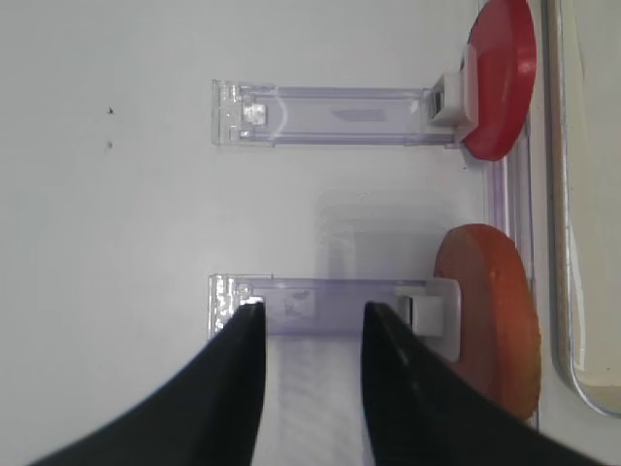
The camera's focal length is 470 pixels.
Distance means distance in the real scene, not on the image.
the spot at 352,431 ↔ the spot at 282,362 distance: 5.5 centimeters
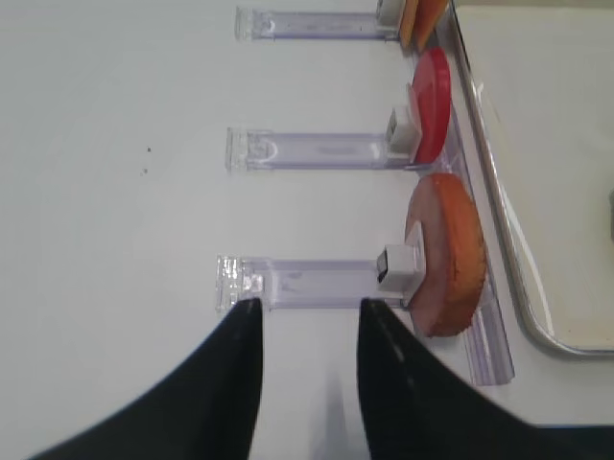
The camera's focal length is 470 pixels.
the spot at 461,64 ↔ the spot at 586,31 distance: 14.1 centimeters
